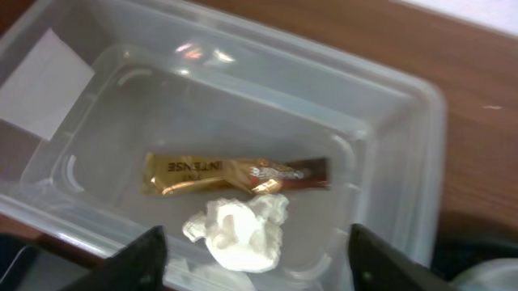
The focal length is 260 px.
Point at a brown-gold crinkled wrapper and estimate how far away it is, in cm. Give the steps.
Location: (176, 175)
Edge pixels: (144, 174), (327, 179)
Span in the image = sqrt((327 - 144)**2 + (179 - 174)**2) = 183 px
True span ~ 17.3 cm
Depth = focal length * true span / span in the image = 260 * 17.3 / 183 = 24.6 cm
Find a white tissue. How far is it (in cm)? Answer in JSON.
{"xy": [238, 227], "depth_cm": 19.4}
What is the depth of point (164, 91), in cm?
29.3
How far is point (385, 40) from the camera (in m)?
0.333
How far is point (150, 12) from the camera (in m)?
0.225
